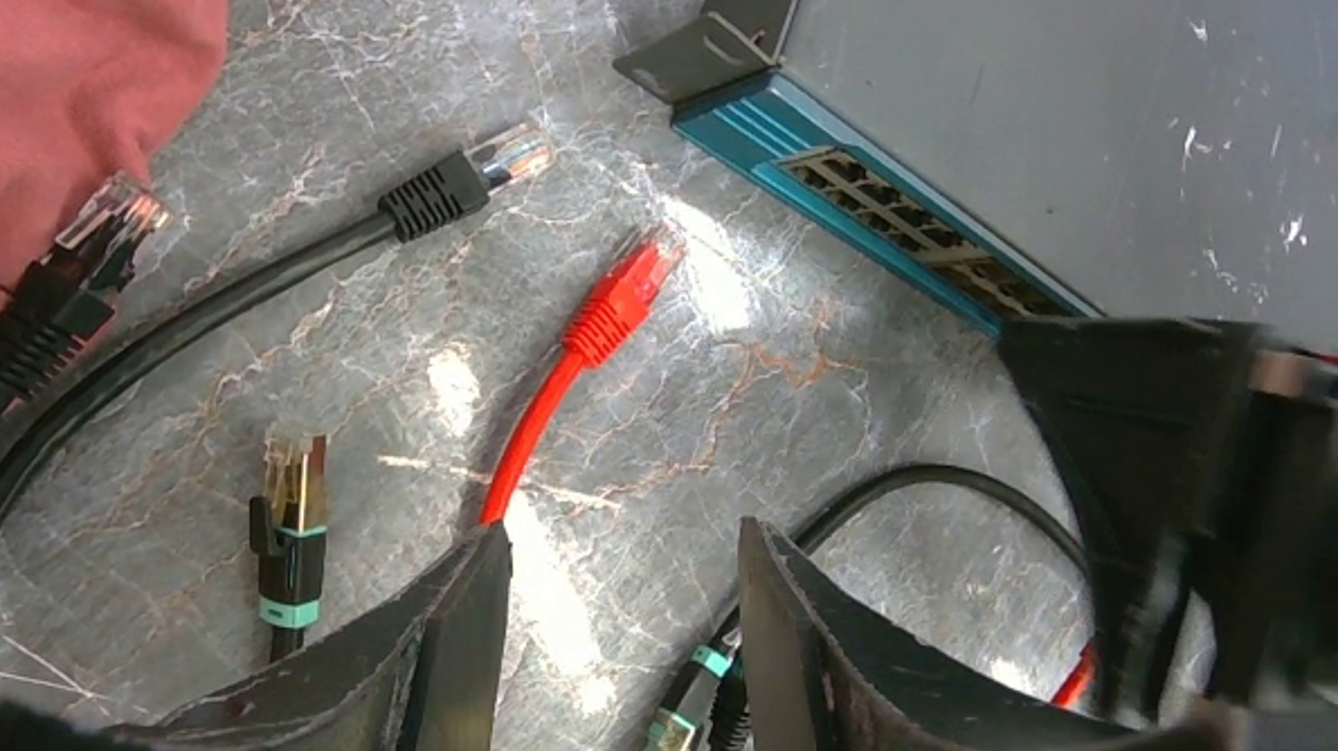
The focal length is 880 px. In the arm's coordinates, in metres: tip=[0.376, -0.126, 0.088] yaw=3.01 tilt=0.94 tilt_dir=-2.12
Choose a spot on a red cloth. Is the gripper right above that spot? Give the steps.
Red cloth: pixel (61, 12)
Spot straight below the gripper: (469, 495)
Gap right in the image ≈ -0.081 m
Gap up in the image ≈ 0.089 m
Image right, in the arm's axes = (cos(yaw), sin(yaw)) = (cos(3.01), sin(3.01)) = (-0.991, 0.131)
Image up, in the arm's axes = (-sin(yaw), cos(yaw)) = (-0.131, -0.991)
Move = gap right × image right + gap up × image up = -0.081 × (-0.991, 0.131) + 0.089 × (-0.131, -0.991) = (0.069, -0.099) m
New position = tip + move = (0.376, -0.126) + (0.069, -0.099) = (0.445, -0.225) m
Distance to move = √(0.069² + (-0.099)²) = 0.121 m
Lined up (within 0.02 m)? 0.121 ≥ 0.02, so no
